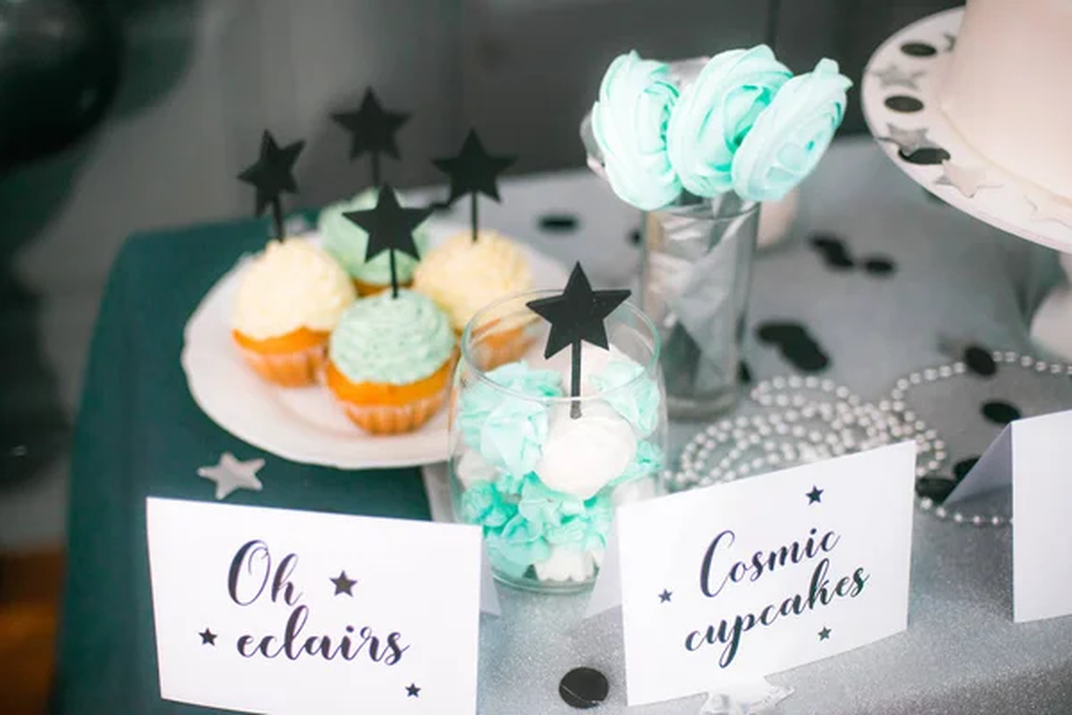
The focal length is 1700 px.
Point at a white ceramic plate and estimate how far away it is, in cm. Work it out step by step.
Location: (304, 408)
Endpoints: (193, 394), (565, 283)
Apparent size = √((565 − 193)² + (394 − 283)²) = 388 px
Actual size ≈ 21.4 cm
Depth = focal length × actual size / apparent size = 1700 × 21.4 / 388 = 93.8 cm
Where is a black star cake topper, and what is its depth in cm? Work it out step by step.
Location: (577, 322)
Endpoints: (570, 415), (579, 263)
Apparent size = √((579 − 570)² + (415 − 263)²) = 152 px
Actual size ≈ 6.9 cm
Depth = focal length × actual size / apparent size = 1700 × 6.9 / 152 = 77.2 cm
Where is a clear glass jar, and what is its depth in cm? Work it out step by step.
Location: (549, 445)
Endpoints: (535, 588), (552, 292)
Apparent size = √((552 − 535)² + (588 − 292)²) = 296 px
Actual size ≈ 14.1 cm
Depth = focal length × actual size / apparent size = 1700 × 14.1 / 296 = 81.0 cm
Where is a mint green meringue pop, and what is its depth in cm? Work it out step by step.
Location: (636, 131)
Endpoints: (629, 52), (644, 210)
Apparent size = √((644 − 629)² + (210 − 52)²) = 159 px
Actual size ≈ 7.6 cm
Depth = focal length × actual size / apparent size = 1700 × 7.6 / 159 = 81.3 cm
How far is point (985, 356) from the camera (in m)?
1.00
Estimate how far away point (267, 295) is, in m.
0.95
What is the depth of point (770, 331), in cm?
103.1
